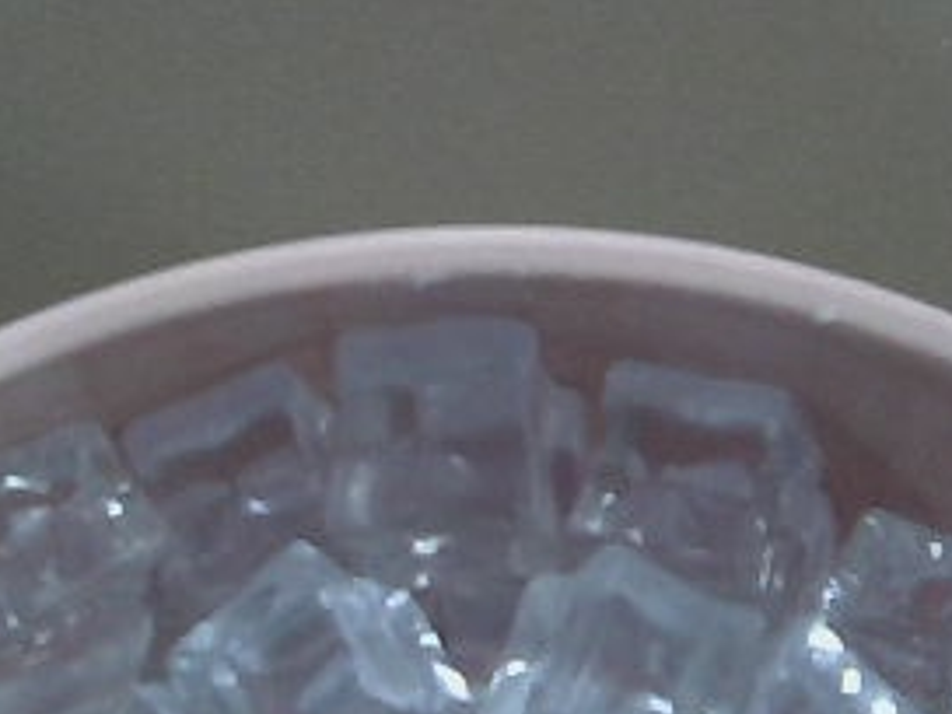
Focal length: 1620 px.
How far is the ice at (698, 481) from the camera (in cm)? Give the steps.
True size ≈ 2.8 cm
Edges: (596, 455), (830, 515)
Size in the image = sqrt((830 - 596)^2 + (515 - 455)^2) = 242 px
Distance from the camera = focal length * true size / size in the image = 1620 * 2.8 / 242 = 18.7 cm
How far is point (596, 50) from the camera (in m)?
0.224
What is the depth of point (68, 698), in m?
0.181
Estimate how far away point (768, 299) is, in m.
0.129
